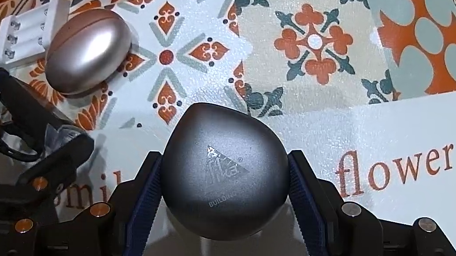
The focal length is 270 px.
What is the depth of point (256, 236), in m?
0.132
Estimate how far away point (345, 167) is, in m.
0.138
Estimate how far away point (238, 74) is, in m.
0.159
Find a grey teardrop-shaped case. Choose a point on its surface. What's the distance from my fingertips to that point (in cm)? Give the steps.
Where the fingertips would meet: at (227, 163), depth ≈ 12.9 cm
Grey teardrop-shaped case: at (225, 177), depth ≈ 9.7 cm
Ahead = object depth - fingertip depth = 9.7 - 12.9 = -3.2 cm
Right of the fingertips ≈ -0.1 cm
Down from the fingertips ≈ -0.3 cm
Distance = √(ahead² + right² + down²) = √((-3.2)² + (-0.1)² + (-0.3)²) = 3.2 cm
